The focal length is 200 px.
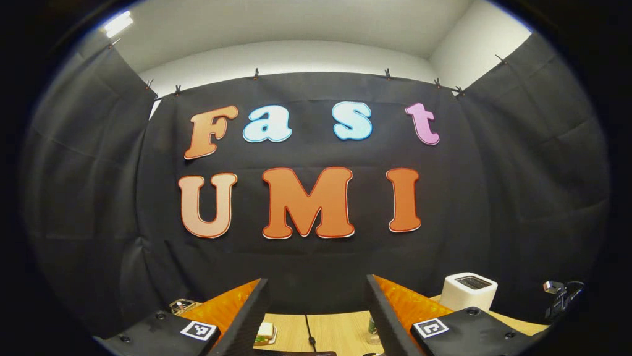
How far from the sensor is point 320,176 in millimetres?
801

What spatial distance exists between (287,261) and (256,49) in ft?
8.597

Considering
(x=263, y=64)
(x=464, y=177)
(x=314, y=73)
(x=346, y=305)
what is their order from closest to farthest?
(x=346, y=305) → (x=464, y=177) → (x=314, y=73) → (x=263, y=64)

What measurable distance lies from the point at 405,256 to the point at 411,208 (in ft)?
0.744

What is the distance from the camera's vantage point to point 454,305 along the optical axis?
0.375 meters

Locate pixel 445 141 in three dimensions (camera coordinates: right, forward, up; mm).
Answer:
(691, 882, 235)

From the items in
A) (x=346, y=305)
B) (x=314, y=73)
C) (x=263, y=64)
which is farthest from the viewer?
(x=263, y=64)

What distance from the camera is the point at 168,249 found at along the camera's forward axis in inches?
27.41

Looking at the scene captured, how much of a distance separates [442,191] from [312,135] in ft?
2.202

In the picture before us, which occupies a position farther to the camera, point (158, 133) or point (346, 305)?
point (158, 133)

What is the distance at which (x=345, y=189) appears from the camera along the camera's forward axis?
0.783 metres

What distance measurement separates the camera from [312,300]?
26.38 inches

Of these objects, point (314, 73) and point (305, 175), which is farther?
point (314, 73)

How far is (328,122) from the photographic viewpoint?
905mm

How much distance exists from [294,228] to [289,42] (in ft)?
8.419

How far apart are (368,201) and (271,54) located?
227.2 cm

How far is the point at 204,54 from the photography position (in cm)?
183.9

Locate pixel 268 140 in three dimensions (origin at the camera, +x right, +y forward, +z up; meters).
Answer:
(-0.215, 0.870, 0.196)

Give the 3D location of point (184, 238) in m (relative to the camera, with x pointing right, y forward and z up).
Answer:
(-0.599, 0.714, -0.305)

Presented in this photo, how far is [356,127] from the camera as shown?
2.927ft

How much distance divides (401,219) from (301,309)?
1.982 ft

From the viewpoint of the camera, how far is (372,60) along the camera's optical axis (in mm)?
2015

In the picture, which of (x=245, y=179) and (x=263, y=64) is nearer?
(x=245, y=179)
